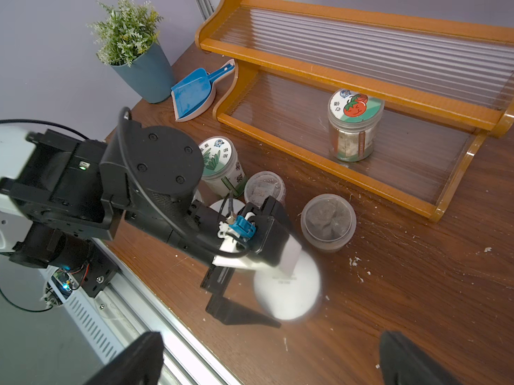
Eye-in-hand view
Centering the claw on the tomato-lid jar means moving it 5.8 inches to the right and 1.2 inches up.
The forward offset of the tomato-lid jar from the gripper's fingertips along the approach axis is 12.3 inches.
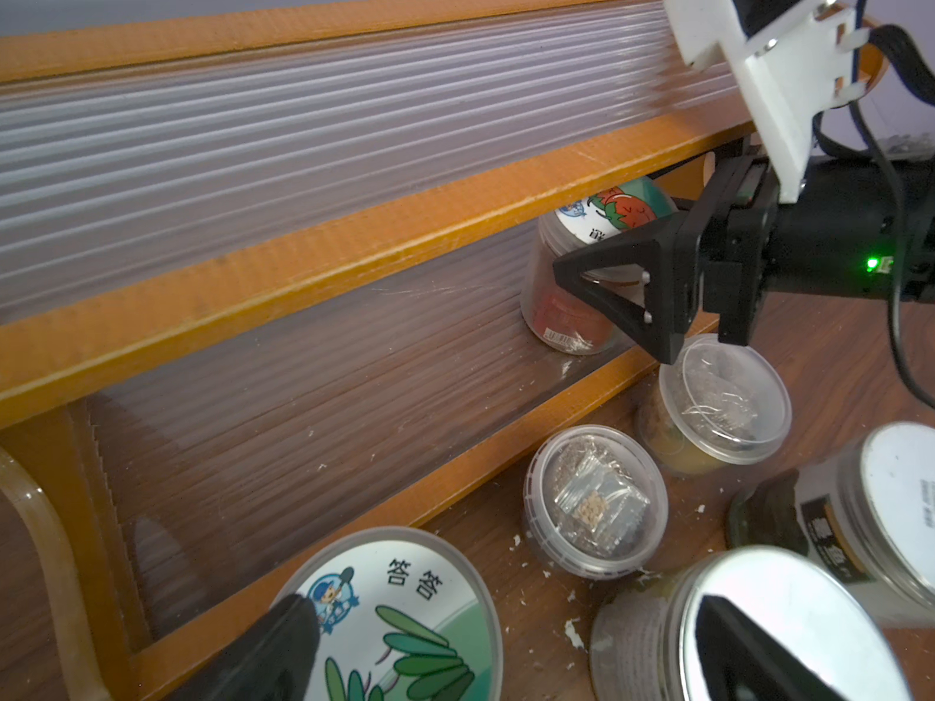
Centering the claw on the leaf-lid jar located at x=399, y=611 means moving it 1.4 inches to the left and 1.8 inches down.
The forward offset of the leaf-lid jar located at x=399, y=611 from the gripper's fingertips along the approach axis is 1.0 inches.
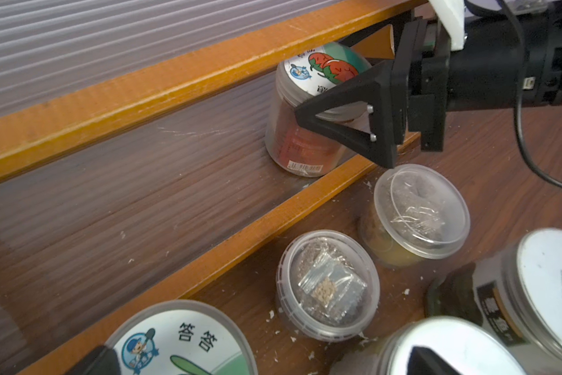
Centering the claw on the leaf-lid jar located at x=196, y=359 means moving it 1.2 inches to the left and 2.2 inches down.
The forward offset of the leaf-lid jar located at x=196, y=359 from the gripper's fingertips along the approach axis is 1.3 inches.
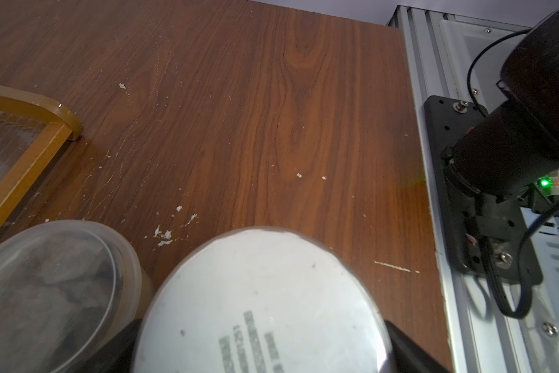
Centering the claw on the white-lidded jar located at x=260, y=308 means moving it 0.0 inches to the right and 0.8 inches up.
